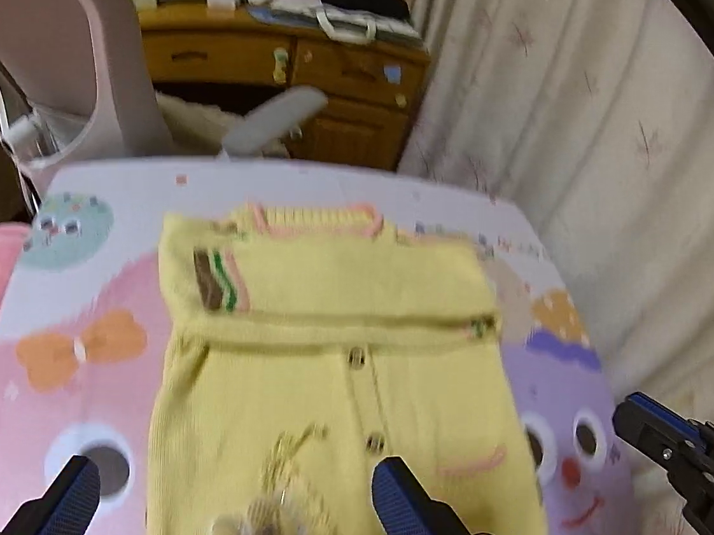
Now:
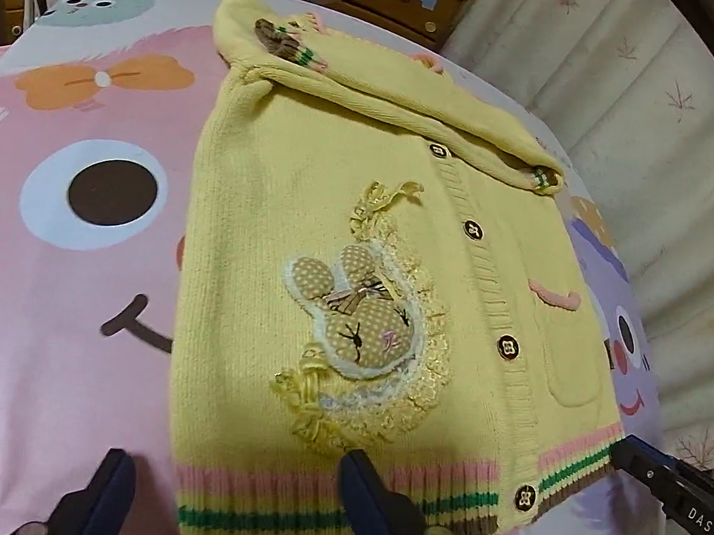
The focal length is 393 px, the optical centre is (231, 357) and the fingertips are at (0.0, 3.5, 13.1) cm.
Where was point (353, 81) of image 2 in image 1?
[273, 313]
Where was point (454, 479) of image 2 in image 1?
out of view
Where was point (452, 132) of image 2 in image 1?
[374, 328]
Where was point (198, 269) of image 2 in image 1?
out of view
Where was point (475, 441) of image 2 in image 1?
out of view
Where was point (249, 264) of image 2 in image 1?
[187, 527]
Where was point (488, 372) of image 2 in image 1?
out of view
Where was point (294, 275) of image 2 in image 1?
[213, 534]
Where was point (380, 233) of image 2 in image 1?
[284, 477]
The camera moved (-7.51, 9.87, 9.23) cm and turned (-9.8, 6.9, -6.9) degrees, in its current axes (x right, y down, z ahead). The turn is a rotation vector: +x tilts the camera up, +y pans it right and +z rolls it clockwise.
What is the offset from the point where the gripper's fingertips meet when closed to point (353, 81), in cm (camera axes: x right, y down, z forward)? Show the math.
In image 1: (273, 313)
Lens distortion: too large to triangulate
Estimated depth ≈ 20.0 cm
Right of the camera ≈ 8.0 cm
Down from the camera ≈ -18.1 cm
From the fingertips = (right, down, depth) - fingertips = (8.0, -18.1, 20.0) - (0.0, 3.5, 13.1) = (8.0, -21.6, 6.9) cm
Is that point where the fingertips would close? no
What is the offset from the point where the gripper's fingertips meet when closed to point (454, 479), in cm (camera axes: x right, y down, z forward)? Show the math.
In image 1: out of view, so can't triangulate
Estimated depth ≈ 14.0 cm
Right of the camera ≈ 9.4 cm
Down from the camera ≈ 5.1 cm
From the fingertips = (right, down, depth) - fingertips = (9.4, 5.1, 14.0) - (0.0, 3.5, 13.1) = (9.4, 1.6, 0.9) cm
Is that point where the fingertips would close? no
